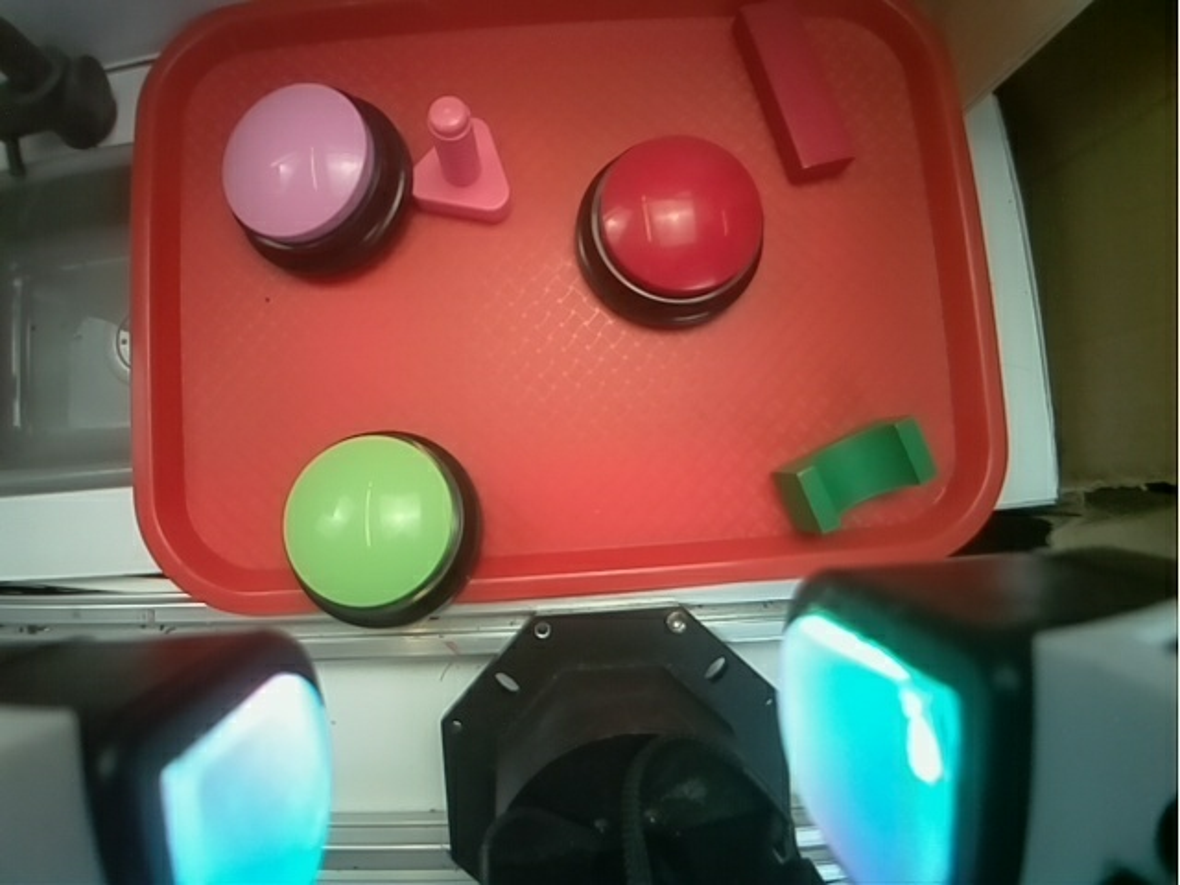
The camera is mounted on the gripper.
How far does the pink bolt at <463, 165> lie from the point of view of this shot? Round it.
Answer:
The camera is 11 in from the pink bolt at <463, 165>.
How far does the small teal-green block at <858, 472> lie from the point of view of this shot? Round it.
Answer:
The camera is 11 in from the small teal-green block at <858, 472>.
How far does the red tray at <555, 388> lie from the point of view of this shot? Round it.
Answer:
The camera is 12 in from the red tray at <555, 388>.
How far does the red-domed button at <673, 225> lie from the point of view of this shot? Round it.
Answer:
The camera is 10 in from the red-domed button at <673, 225>.
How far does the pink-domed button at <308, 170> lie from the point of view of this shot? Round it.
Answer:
The camera is 10 in from the pink-domed button at <308, 170>.
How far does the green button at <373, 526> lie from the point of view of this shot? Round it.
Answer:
The camera is 9 in from the green button at <373, 526>.
